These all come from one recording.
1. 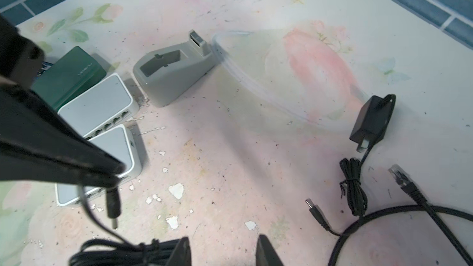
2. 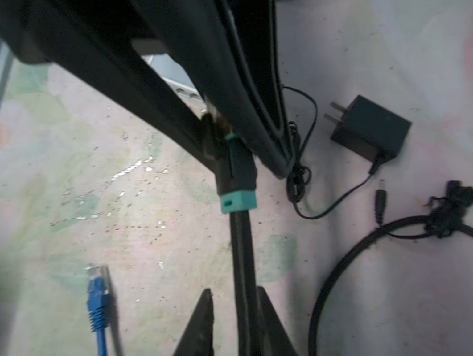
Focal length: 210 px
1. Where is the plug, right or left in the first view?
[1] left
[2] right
[1]
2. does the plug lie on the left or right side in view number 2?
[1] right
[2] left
[1]
